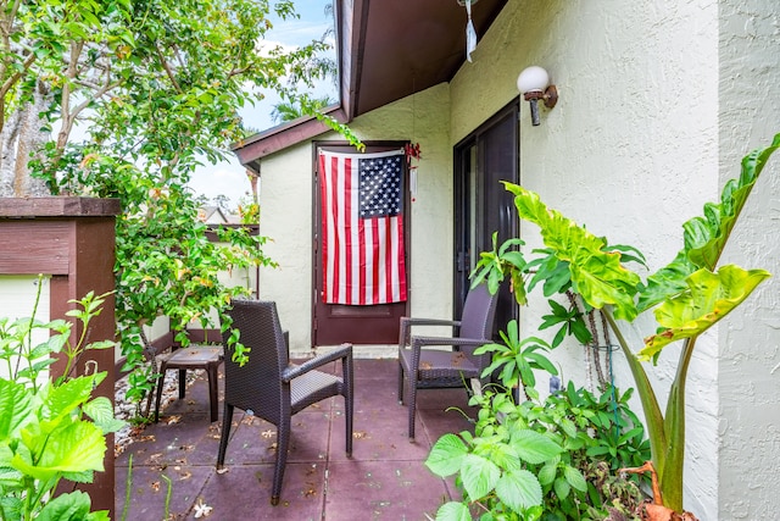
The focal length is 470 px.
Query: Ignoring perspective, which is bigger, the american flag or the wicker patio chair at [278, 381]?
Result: The american flag, in real size.
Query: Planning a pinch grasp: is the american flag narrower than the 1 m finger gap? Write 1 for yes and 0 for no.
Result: 1
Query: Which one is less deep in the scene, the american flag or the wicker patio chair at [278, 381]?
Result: The wicker patio chair, by the look of it.
